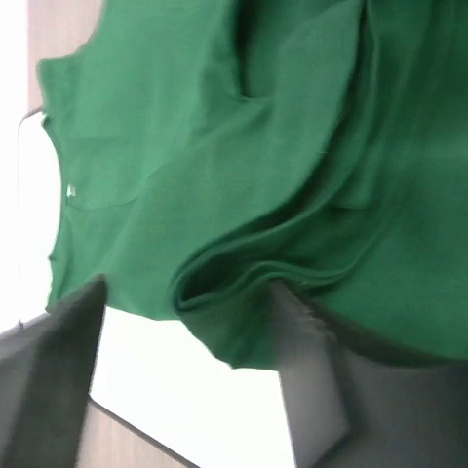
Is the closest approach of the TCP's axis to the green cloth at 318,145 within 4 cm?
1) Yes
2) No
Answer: 2) No
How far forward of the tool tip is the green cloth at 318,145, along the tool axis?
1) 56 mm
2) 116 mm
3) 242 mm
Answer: 1) 56 mm
